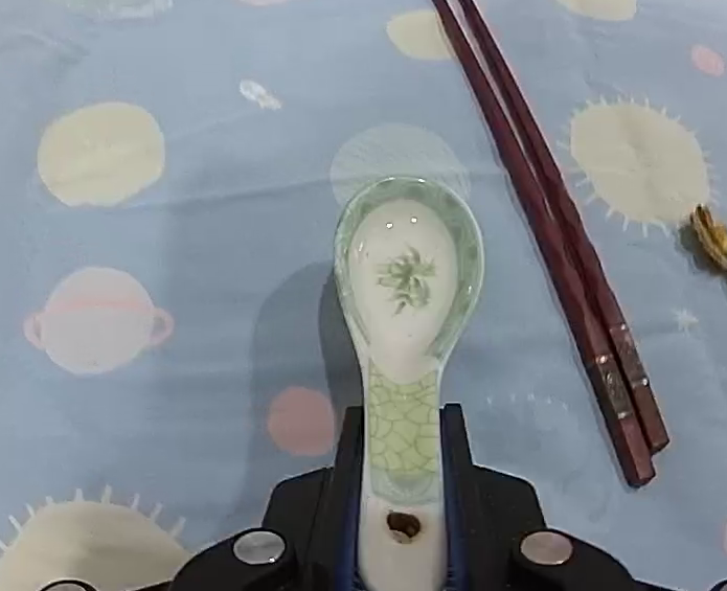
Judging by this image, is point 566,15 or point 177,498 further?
point 566,15

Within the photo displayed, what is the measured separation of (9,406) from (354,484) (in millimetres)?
116

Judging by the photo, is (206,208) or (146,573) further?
(206,208)

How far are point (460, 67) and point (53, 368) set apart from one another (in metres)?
0.186

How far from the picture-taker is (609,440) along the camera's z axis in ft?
0.576

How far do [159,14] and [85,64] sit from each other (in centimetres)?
4.0

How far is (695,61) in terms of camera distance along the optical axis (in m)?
0.265

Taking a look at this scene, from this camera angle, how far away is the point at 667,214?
0.717 ft

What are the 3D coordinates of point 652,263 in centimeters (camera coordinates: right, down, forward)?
(10.0, -1.0, 20.7)

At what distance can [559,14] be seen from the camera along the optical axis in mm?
266

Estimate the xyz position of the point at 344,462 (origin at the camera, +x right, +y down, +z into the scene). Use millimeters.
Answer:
(-3, 28, 104)

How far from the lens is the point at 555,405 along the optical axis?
0.588 ft

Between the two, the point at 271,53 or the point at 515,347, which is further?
the point at 271,53

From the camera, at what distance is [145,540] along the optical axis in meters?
0.151

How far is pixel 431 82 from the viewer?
0.238 meters

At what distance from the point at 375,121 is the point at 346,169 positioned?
25mm

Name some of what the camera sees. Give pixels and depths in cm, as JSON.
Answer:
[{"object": "ceramic spoon", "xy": [404, 332], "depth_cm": 14.4}]

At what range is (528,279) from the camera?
200 millimetres
